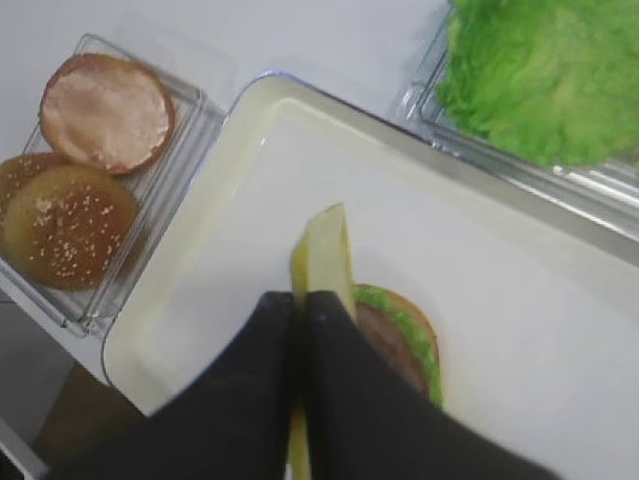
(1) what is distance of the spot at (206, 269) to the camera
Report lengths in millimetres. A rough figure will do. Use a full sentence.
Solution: The estimated depth of the spot at (206, 269) from the camera is 431 millimeters.
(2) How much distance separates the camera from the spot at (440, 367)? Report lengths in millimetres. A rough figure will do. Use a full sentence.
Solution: In camera coordinates, the spot at (440, 367) has a depth of 353 millimeters.
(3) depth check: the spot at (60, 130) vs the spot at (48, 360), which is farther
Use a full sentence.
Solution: In terms of distance to the camera, between the spot at (60, 130) and the spot at (48, 360) the larger belongs to the spot at (48, 360).
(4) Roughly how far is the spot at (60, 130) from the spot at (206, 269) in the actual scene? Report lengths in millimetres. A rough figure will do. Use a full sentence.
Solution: The spot at (60, 130) and the spot at (206, 269) are 152 millimeters apart.
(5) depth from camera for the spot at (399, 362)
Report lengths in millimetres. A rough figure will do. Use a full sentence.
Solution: The spot at (399, 362) lies at roughly 318 millimeters from the camera.
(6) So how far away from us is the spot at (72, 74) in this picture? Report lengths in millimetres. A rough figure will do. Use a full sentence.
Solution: The camera's distance to the spot at (72, 74) comes out to 434 millimeters.
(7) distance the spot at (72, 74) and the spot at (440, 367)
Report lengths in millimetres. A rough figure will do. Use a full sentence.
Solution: The straight-line distance between the spot at (72, 74) and the spot at (440, 367) is 334 millimeters.
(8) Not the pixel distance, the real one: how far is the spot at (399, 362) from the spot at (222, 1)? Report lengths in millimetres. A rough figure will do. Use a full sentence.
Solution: The spot at (399, 362) and the spot at (222, 1) are 319 millimeters apart.
